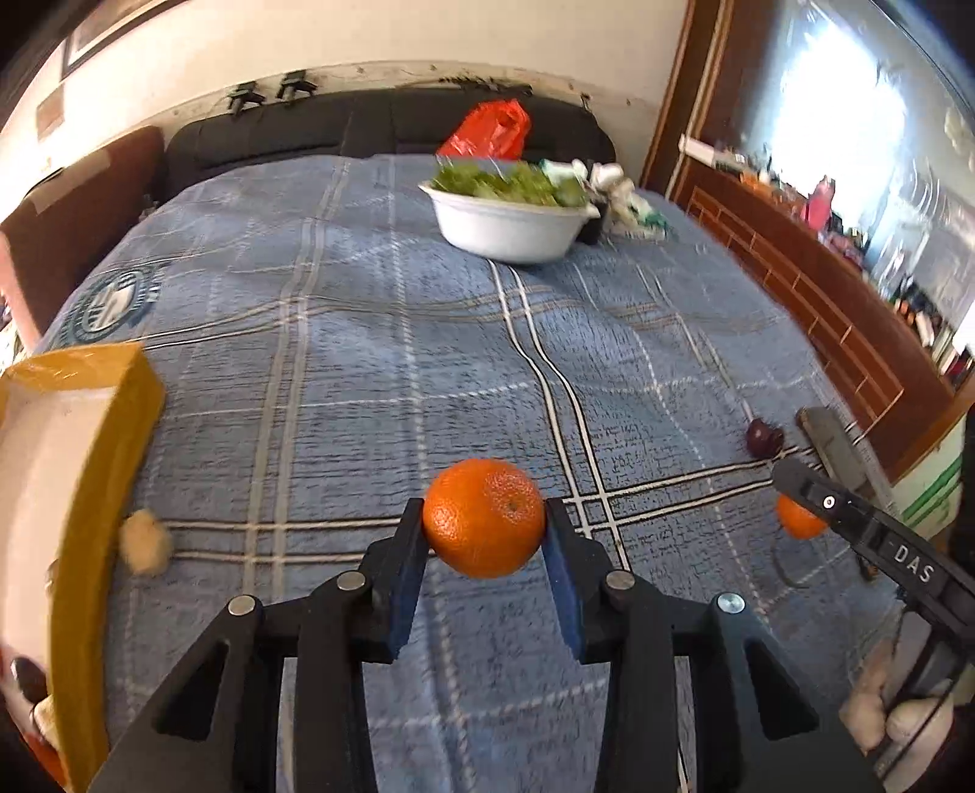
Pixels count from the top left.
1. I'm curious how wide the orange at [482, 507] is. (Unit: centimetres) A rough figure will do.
4 cm
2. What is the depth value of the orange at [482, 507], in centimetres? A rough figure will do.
10 cm
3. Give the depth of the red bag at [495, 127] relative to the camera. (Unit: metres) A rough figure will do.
0.80 m
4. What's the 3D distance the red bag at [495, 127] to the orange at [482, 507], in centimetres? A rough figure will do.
105 cm
